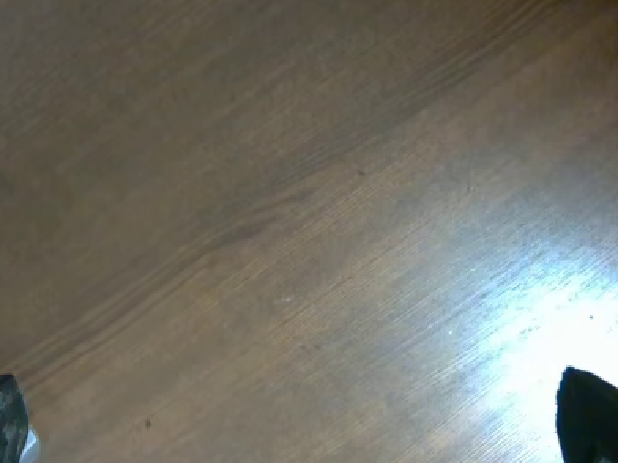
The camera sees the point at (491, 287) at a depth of 0.431 m.
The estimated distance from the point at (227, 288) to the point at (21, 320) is 0.171 m.
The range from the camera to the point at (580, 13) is 0.430 m.
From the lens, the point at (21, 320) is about 0.402 m away.
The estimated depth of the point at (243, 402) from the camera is 0.419 m.
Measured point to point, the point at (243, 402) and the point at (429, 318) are 0.166 m apart.
